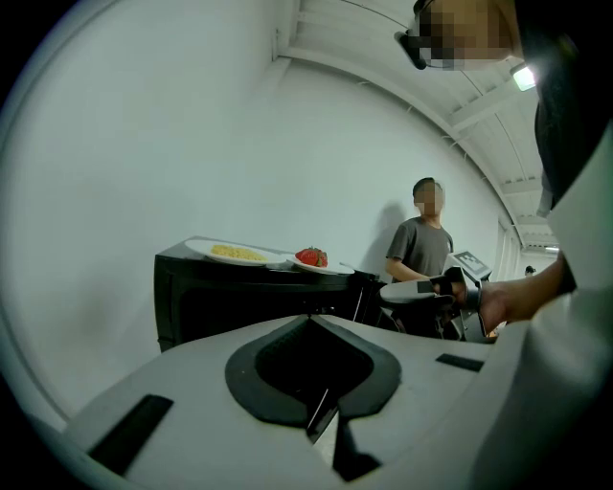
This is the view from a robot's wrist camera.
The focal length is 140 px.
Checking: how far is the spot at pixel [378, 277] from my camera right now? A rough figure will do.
29 centimetres
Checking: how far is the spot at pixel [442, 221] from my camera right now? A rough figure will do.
113 centimetres
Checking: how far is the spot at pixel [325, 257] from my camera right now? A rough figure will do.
29 centimetres
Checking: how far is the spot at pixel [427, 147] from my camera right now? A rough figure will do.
111 centimetres
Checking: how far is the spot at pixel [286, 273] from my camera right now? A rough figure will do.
21 centimetres
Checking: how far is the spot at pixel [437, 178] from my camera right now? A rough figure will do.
113 centimetres
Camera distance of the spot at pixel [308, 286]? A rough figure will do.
24 centimetres
